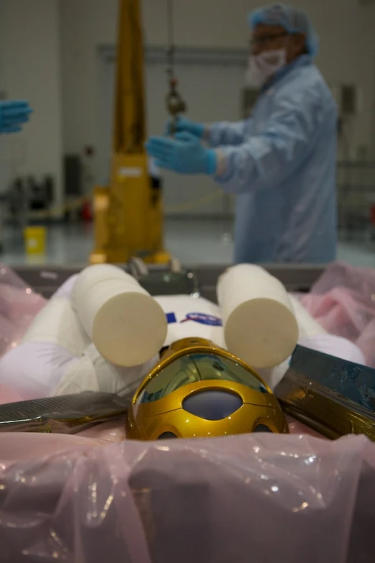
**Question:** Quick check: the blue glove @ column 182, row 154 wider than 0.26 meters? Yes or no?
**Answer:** No.

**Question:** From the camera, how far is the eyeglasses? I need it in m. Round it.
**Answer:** Approx. 2.7 meters.

